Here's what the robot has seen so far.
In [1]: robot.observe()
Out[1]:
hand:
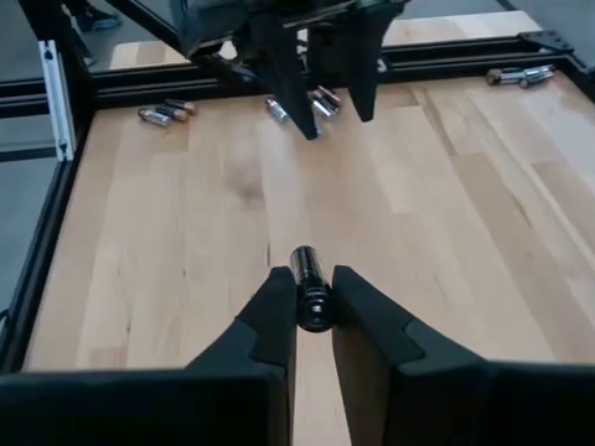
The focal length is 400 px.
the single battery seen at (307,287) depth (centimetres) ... 10.0
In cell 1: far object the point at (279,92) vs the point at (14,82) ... point at (14,82)
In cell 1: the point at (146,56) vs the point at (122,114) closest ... point at (122,114)
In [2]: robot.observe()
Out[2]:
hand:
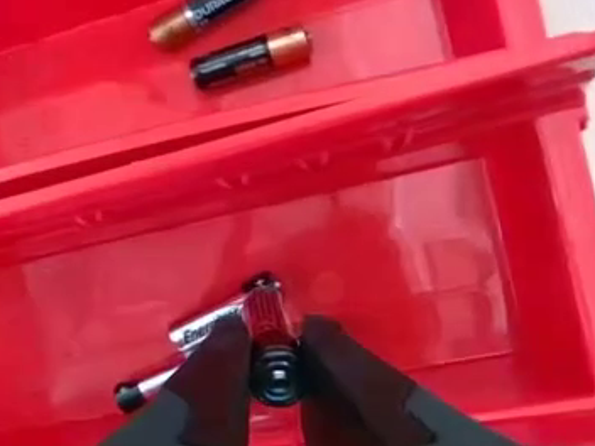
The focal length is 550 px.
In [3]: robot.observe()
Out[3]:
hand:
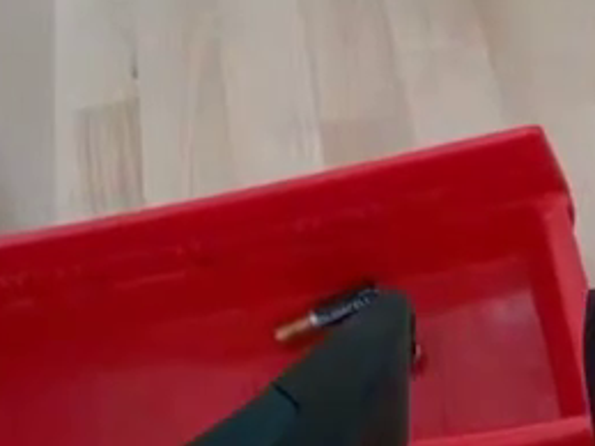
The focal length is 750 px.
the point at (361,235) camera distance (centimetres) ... 30.2
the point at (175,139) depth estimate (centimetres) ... 40.8
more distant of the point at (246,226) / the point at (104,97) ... point at (104,97)
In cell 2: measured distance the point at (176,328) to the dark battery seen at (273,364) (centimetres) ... 14.9
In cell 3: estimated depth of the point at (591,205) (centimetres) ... 33.8
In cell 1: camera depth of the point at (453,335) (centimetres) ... 37.6
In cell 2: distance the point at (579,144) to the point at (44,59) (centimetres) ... 21.8
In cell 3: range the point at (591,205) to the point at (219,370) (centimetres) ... 18.9
